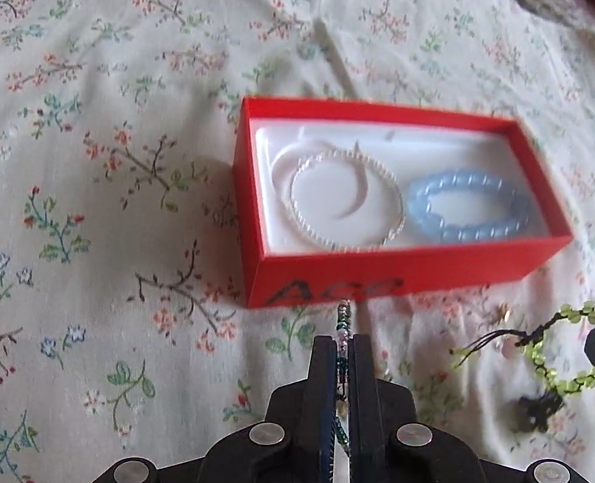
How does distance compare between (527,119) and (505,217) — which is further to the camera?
(527,119)

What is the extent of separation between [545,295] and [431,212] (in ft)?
0.38

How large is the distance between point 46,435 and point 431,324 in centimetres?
20.6

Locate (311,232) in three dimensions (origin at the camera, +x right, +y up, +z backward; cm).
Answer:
(0.6, 0.4, -20.6)

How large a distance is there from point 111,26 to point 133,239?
228 mm

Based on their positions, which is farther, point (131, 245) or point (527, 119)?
point (527, 119)

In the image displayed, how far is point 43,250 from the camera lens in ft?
0.65

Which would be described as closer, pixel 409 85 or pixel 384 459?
pixel 384 459

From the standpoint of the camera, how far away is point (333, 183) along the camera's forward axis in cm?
22.6

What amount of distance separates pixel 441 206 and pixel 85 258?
19.0cm

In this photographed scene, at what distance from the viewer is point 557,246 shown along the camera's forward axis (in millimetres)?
217

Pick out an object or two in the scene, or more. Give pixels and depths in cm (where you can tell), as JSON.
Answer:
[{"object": "red box", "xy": [394, 272], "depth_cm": 20.4}, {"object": "green bead bracelet", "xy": [564, 351]}, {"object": "thin teal-beaded bracelet", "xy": [343, 322]}, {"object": "blue bead bracelet", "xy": [467, 204]}, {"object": "clear bead bracelet", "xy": [346, 198]}]

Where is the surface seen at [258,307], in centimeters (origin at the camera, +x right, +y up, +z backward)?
(-2.0, -3.3, -21.7)

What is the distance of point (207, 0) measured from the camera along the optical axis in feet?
1.17

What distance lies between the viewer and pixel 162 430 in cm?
17.5

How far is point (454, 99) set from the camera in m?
0.34

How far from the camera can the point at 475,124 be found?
9.88 inches

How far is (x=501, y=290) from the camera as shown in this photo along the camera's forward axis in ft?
0.83
